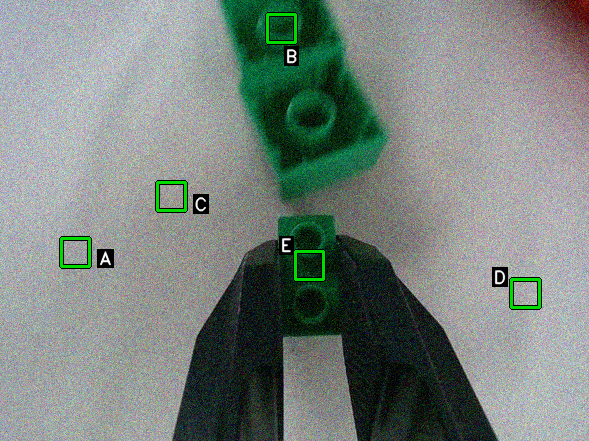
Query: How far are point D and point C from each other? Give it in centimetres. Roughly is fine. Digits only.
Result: 12
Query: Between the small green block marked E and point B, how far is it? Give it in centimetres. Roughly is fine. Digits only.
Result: 7
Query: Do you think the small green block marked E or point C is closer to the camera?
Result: small green block marked E
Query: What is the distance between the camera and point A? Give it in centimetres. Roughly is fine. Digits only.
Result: 12
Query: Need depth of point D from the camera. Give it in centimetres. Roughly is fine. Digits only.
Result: 11
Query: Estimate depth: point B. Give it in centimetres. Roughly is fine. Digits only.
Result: 11
